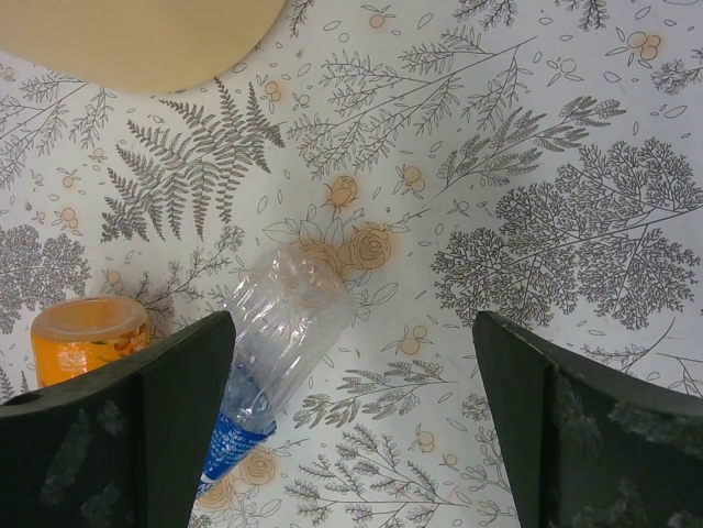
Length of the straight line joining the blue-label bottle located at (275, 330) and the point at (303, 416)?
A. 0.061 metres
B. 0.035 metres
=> A
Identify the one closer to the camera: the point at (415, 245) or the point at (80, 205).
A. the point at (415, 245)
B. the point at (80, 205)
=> A
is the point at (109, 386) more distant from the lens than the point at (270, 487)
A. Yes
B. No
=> B
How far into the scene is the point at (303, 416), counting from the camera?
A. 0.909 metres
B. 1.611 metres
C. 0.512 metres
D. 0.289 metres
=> D
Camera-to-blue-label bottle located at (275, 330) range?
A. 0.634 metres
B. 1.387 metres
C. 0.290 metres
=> C
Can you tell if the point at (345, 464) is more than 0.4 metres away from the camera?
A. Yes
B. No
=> B
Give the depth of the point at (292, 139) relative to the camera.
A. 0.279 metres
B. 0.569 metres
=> A
